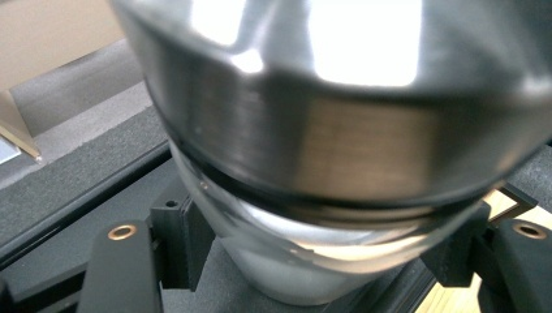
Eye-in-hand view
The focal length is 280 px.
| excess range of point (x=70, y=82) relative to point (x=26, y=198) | 55 centimeters |
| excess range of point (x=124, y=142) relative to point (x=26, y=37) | 38 centimeters |
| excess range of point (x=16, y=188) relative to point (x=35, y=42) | 21 centimeters |
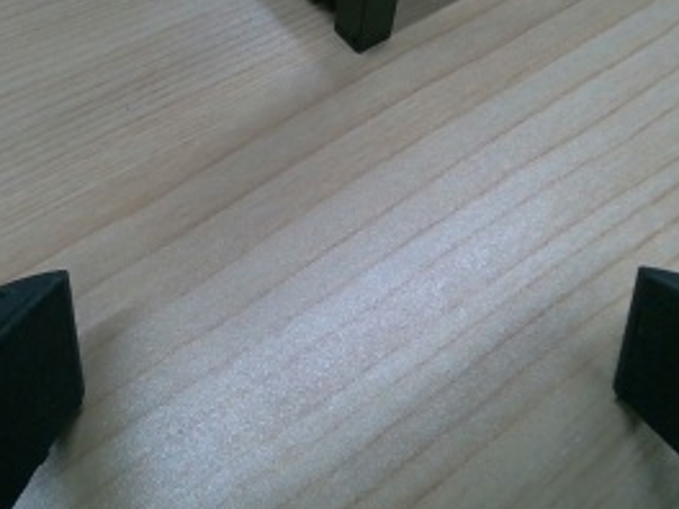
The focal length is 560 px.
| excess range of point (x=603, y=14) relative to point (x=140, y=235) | 6 centimeters |
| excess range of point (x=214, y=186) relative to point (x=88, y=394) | 3 centimeters |
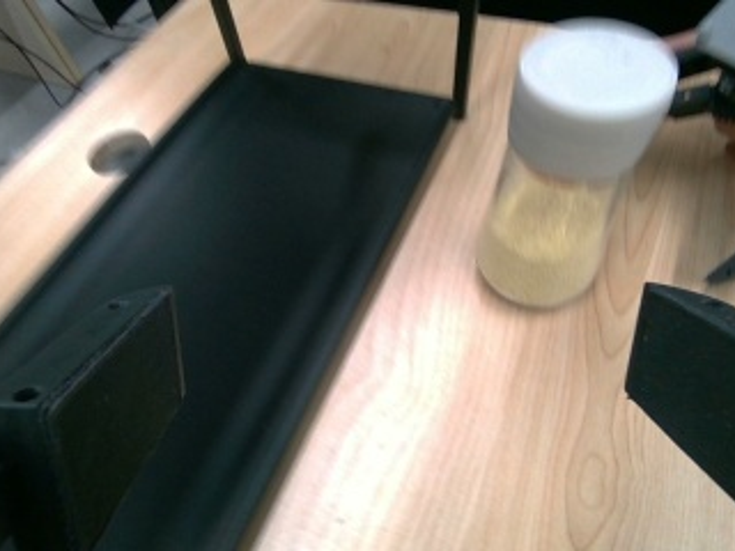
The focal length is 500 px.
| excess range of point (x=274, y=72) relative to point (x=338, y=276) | 13 centimeters |
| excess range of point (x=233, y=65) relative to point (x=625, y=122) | 25 centimeters |
